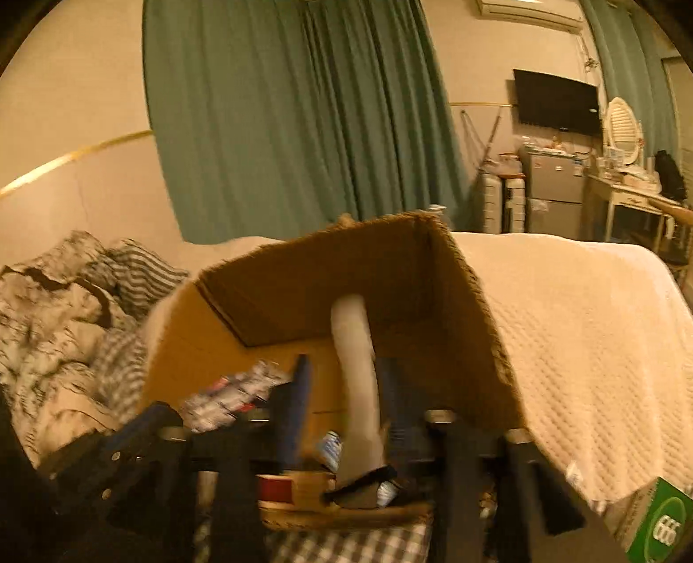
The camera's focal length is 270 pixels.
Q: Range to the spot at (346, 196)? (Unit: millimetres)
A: About 2122 mm.
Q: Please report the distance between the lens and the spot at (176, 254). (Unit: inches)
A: About 27.8 in.
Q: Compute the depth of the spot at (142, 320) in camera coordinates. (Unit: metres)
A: About 0.493 m.
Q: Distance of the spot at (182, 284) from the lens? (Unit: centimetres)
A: About 56.6 cm.
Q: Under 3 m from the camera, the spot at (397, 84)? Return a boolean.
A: True
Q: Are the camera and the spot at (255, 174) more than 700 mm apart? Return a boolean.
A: True
